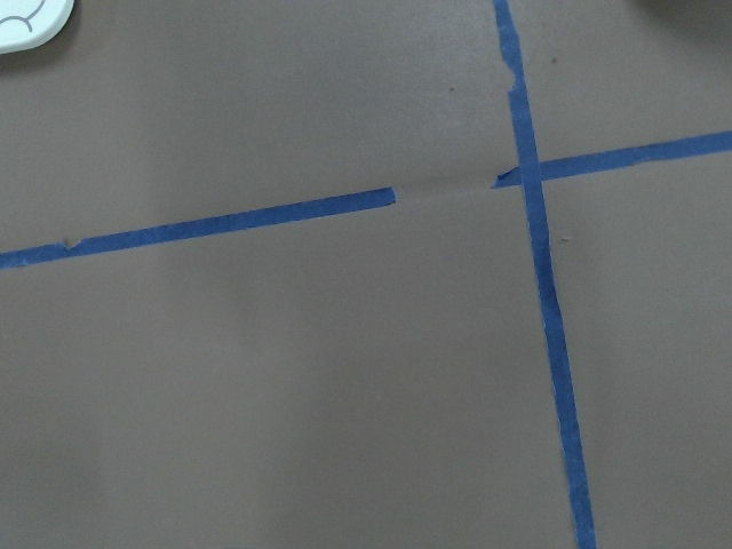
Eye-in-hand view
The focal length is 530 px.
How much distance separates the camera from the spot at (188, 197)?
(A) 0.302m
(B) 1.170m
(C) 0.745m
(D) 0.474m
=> (A)
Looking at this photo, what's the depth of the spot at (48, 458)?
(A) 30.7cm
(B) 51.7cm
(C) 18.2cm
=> (A)
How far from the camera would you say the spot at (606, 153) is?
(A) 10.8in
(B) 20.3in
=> (A)
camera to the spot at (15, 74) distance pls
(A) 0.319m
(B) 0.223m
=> (A)
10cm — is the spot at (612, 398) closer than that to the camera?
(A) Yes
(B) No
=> (B)
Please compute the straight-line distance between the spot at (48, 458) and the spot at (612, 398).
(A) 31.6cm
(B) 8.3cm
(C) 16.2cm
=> (A)
